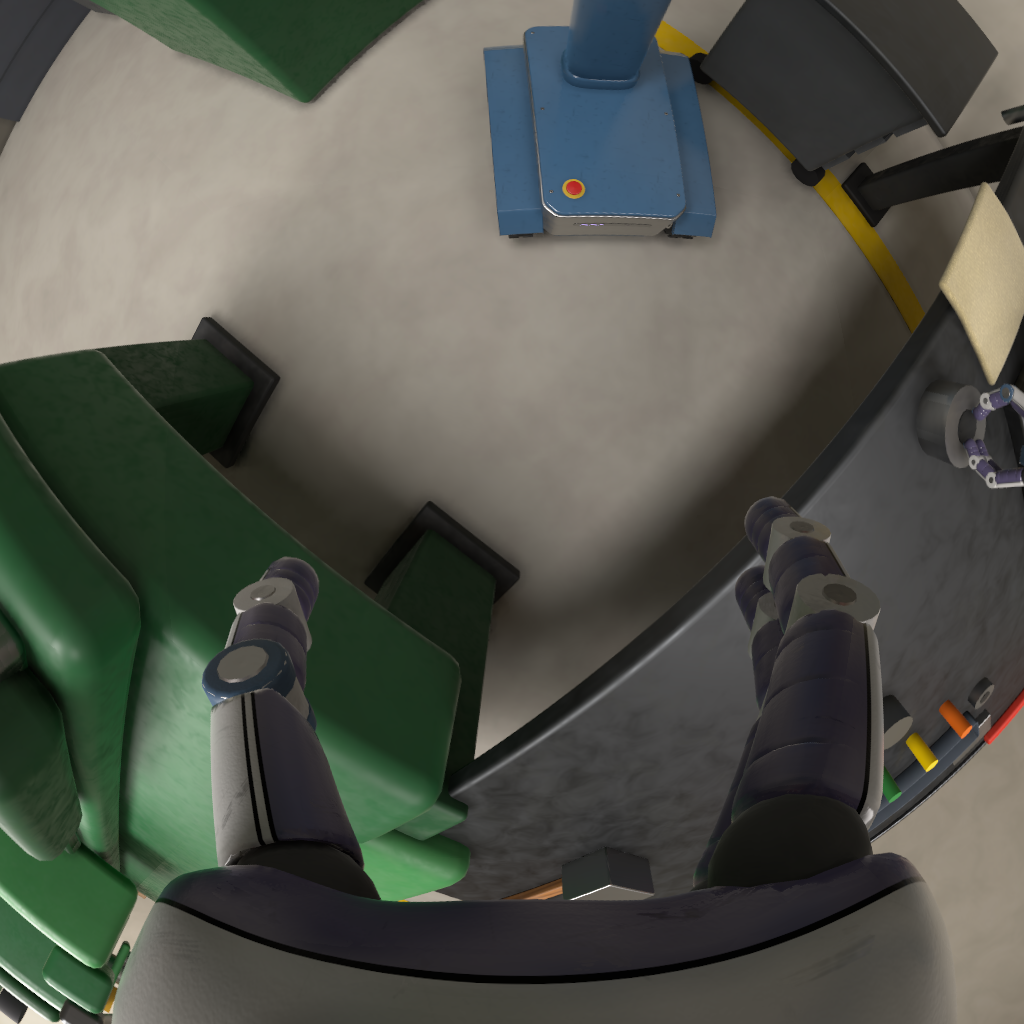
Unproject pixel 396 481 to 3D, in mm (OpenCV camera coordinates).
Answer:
(-341, -90, 1275)

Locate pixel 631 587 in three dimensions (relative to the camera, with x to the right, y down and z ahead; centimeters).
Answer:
(38.5, 24.3, 137.8)

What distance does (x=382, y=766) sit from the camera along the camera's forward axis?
1.621 feet

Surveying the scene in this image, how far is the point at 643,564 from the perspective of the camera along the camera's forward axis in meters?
1.35

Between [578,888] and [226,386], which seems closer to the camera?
[578,888]

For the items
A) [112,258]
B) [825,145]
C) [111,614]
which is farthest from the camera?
[112,258]

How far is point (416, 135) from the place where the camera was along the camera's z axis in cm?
90.8

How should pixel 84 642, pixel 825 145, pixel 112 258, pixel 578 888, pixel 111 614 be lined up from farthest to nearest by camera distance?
pixel 112 258, pixel 825 145, pixel 578 888, pixel 111 614, pixel 84 642

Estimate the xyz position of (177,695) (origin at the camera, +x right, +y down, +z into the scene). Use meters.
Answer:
(-0.454, 0.249, 0.444)

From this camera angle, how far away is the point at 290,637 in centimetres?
9.2

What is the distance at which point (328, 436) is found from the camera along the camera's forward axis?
1.23 meters

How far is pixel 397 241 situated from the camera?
1.03m

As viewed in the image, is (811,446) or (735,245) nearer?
(735,245)

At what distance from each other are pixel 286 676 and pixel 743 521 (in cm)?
144.5

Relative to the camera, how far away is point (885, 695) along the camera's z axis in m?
0.52

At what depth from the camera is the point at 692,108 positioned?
0.70m

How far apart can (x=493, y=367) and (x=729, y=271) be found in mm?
740

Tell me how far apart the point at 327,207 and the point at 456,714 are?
134.2 cm

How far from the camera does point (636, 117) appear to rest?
0.67 meters

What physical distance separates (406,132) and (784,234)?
1141 millimetres

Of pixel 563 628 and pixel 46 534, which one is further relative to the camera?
pixel 563 628

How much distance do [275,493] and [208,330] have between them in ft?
1.90

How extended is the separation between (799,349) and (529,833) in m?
1.43
